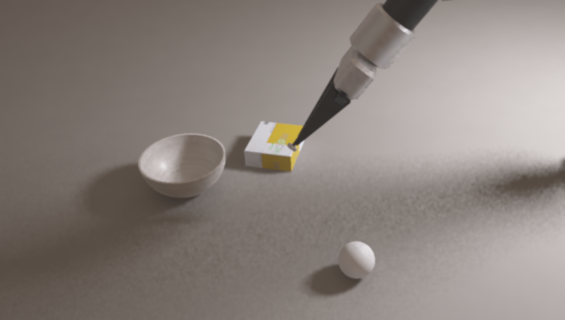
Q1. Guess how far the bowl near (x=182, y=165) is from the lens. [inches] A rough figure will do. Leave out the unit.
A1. 31

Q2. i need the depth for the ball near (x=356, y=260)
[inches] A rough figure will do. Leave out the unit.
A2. 23

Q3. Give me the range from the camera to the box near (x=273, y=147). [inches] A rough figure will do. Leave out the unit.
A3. 31

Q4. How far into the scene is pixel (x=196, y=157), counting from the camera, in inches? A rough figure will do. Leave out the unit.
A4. 31

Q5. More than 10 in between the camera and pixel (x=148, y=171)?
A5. Yes.

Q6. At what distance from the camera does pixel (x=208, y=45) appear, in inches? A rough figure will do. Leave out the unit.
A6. 47

